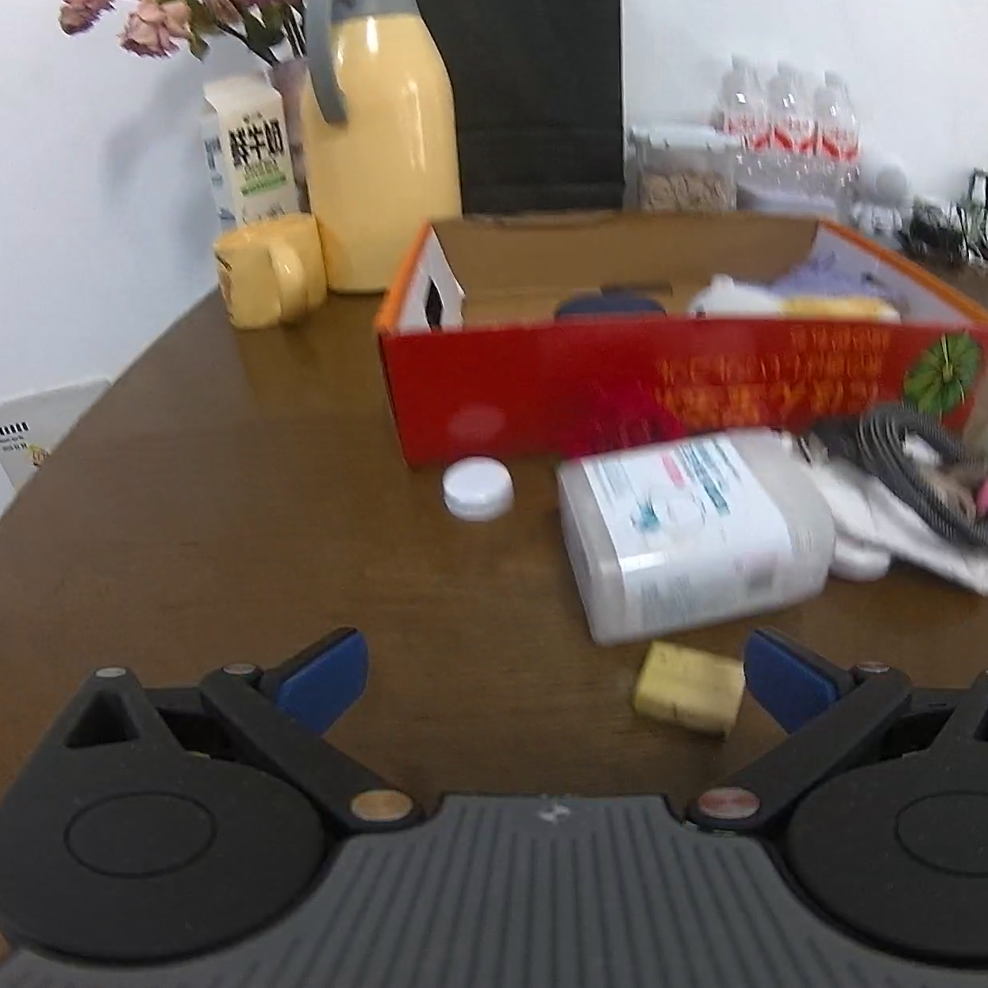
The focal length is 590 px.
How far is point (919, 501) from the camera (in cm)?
19.5
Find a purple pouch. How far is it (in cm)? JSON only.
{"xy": [832, 274], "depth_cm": 41.1}
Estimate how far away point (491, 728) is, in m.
0.17
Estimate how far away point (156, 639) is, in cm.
19.3
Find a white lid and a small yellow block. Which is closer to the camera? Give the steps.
White lid: pixel (478, 490), depth ≈ 24.6 cm
Small yellow block: pixel (689, 687), depth ≈ 16.6 cm
Depths: 16.6 < 24.6
Closer: small yellow block
